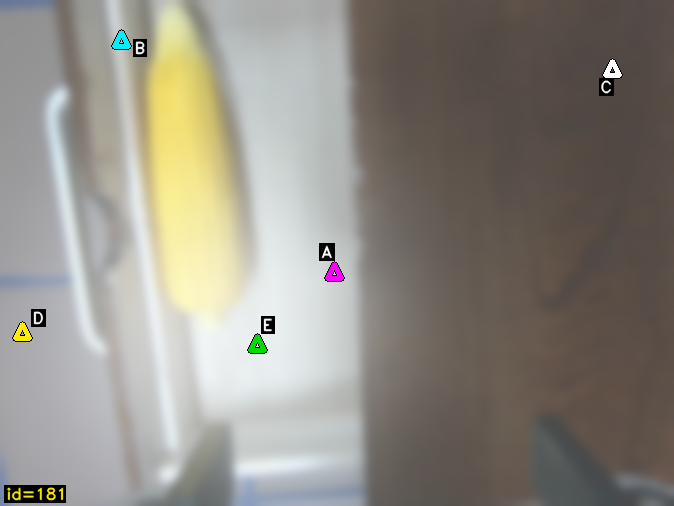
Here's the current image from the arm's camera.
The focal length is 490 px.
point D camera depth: 46.0 centimetres
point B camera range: 26.5 centimetres
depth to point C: 23.6 centimetres
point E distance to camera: 31.0 centimetres
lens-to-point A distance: 30.5 centimetres
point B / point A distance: 17.7 centimetres
